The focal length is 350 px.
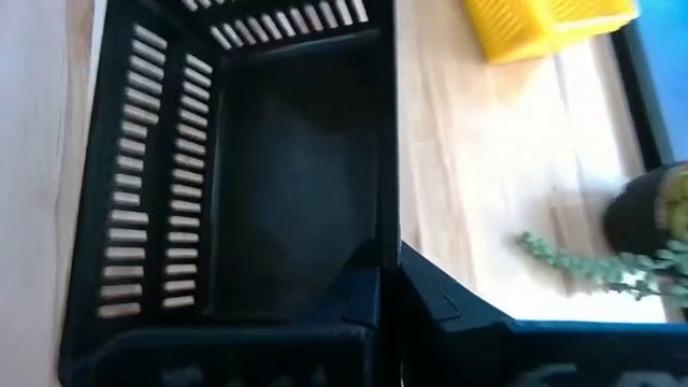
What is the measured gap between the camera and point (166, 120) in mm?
160

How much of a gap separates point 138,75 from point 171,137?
2.9 centimetres

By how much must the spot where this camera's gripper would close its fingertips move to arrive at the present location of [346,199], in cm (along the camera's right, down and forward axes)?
(-1.2, -1.7, 5.4)

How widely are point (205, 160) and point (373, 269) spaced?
0.420 feet

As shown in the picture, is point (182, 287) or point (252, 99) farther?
point (252, 99)

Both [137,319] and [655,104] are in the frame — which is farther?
[655,104]

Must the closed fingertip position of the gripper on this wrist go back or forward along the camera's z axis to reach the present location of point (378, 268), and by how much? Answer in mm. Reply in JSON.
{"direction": "back", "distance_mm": 25}

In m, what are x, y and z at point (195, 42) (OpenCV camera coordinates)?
(-0.078, -0.077, 0.175)

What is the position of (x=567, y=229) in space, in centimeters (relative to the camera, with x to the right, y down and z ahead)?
(20.2, 3.2, 32.2)

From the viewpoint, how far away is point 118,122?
14.0cm

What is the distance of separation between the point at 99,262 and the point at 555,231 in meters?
0.338

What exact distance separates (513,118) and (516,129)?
1.1cm

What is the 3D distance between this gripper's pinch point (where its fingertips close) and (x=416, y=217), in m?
0.170

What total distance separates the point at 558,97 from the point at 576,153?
0.201 feet

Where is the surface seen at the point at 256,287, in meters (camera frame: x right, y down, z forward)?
(-0.044, 0.044, 0.165)

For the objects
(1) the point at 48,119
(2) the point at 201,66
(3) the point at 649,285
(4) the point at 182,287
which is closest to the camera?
(4) the point at 182,287

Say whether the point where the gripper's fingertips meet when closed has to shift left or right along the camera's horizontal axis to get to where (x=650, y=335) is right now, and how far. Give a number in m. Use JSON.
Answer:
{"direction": "right", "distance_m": 0.020}

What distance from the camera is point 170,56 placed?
0.164 m

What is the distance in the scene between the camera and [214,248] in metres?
0.173

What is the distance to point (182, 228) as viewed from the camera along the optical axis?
0.163 meters

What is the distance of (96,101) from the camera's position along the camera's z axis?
0.133 metres

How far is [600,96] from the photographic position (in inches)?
15.08

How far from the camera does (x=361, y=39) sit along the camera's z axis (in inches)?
6.78

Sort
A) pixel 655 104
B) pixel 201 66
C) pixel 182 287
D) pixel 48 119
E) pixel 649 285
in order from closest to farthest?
pixel 182 287, pixel 201 66, pixel 48 119, pixel 649 285, pixel 655 104

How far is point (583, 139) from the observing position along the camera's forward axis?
358mm

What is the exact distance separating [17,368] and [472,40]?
16.11 inches

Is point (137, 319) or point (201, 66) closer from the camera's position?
point (137, 319)
